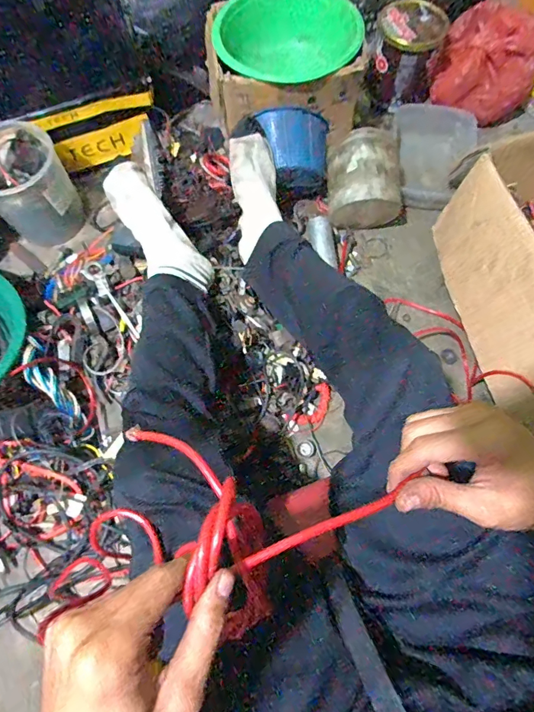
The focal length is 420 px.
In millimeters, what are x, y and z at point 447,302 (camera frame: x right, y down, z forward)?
(346, -101, 795)

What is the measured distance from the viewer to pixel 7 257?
2.886 feet

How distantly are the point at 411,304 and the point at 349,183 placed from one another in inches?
10.09

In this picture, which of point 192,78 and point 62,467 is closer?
point 62,467

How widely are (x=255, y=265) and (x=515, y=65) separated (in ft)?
2.377

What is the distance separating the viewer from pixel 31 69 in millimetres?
790

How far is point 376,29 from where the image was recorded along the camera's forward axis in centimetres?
89.7

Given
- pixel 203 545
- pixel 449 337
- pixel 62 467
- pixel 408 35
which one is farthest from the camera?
pixel 408 35

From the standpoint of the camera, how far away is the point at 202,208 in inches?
34.70

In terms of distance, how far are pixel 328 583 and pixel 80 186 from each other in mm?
922

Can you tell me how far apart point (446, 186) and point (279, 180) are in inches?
15.33

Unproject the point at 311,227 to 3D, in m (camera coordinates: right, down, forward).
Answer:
(0.089, -0.254, 0.832)

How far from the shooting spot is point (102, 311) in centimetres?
75.1

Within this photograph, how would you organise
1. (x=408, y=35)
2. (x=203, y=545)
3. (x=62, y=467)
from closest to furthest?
(x=203, y=545) → (x=62, y=467) → (x=408, y=35)

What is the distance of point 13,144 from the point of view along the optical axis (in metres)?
0.797

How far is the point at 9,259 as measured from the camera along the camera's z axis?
0.876 meters

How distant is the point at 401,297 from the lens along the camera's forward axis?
2.694 ft

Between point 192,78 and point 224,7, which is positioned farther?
point 192,78

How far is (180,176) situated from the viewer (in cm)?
90.1

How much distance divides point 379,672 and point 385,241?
0.735 m

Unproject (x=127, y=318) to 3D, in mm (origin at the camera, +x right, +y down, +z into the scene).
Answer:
(-250, -66, 759)

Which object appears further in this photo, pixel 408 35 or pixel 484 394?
pixel 408 35

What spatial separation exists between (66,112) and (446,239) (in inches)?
30.38
